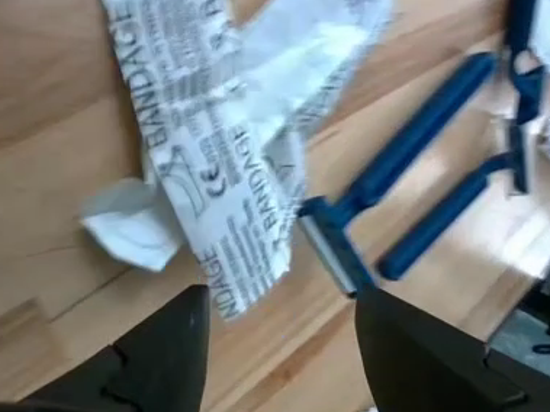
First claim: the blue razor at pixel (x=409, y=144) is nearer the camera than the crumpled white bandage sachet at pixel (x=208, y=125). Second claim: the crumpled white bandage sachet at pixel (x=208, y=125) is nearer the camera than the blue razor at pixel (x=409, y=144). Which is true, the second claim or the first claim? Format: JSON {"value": "the second claim"}
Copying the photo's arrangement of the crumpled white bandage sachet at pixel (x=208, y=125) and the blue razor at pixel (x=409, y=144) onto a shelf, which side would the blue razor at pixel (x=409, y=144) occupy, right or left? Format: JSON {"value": "right"}
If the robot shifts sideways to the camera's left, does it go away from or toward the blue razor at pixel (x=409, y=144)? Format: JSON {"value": "away from"}
